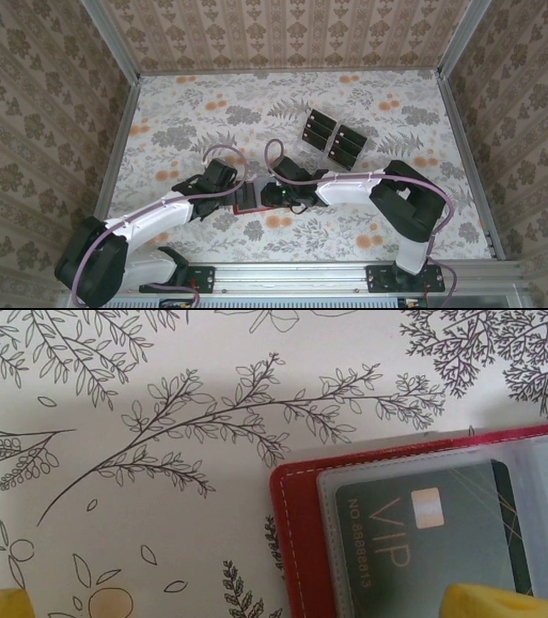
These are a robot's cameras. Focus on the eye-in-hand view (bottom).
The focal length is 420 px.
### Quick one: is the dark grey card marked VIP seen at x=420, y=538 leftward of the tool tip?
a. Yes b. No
b

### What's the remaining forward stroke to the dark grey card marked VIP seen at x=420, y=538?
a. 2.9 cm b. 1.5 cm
a

